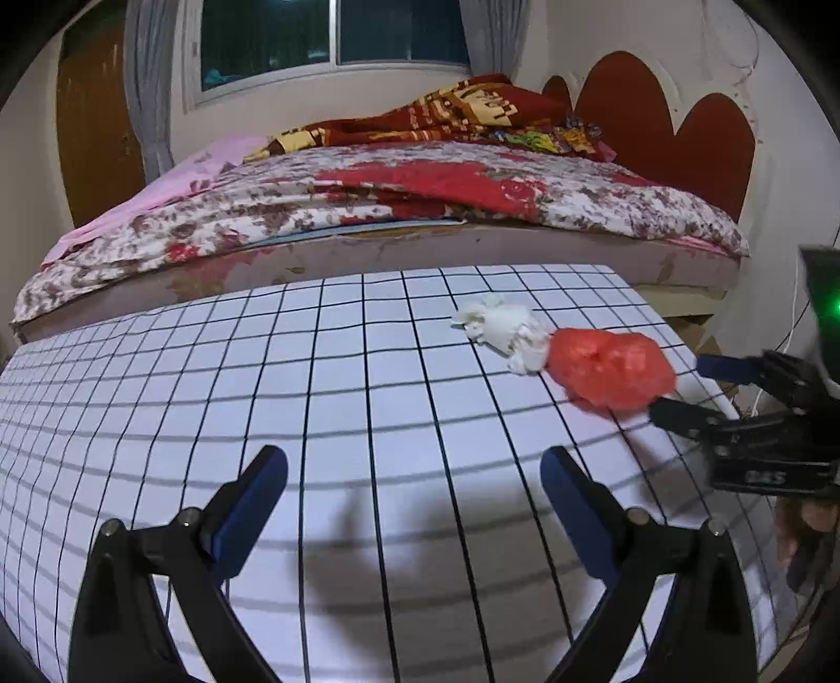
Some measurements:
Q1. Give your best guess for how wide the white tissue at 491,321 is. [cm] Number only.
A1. 4.2

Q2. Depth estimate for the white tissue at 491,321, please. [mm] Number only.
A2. 247

